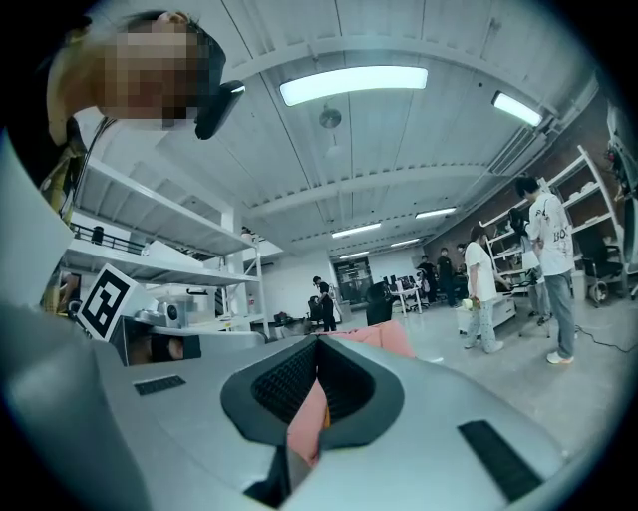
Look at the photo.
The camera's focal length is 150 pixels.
1. In this picture, how far from the camera is point 413,330? I need it in metres.
2.71 meters.
2. What's the front-to-back distance from the pink chair located at 385,340 to point 395,244, relative to the camera? I need it in metres.
3.99 meters.
3. How much greater is the camera distance to point 449,191 than to point 390,129? I need it in metres.
1.46 meters.
4. Find the depth of point 258,254. I need it in metres.
1.78 meters.
